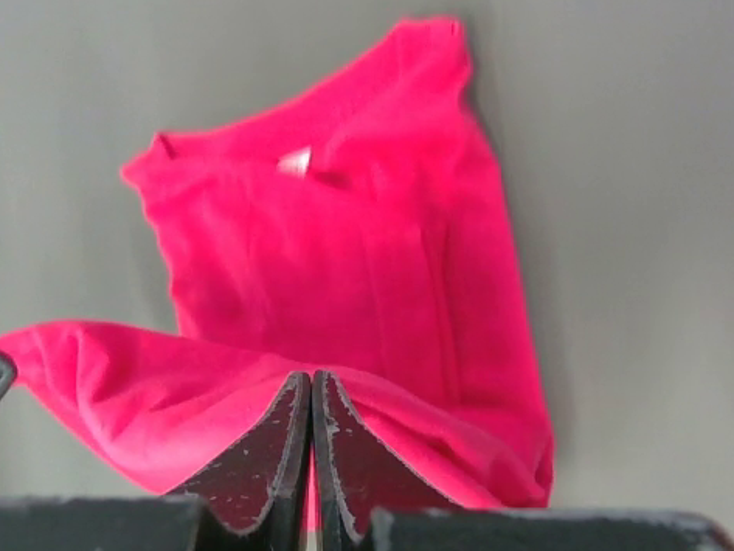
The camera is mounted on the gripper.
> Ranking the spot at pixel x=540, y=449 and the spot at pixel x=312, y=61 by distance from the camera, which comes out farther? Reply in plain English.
It would be the spot at pixel x=312, y=61.
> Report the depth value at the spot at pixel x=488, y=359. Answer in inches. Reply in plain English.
About 11.7 in from the camera.
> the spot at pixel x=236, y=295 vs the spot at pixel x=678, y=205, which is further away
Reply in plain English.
The spot at pixel x=236, y=295 is more distant.
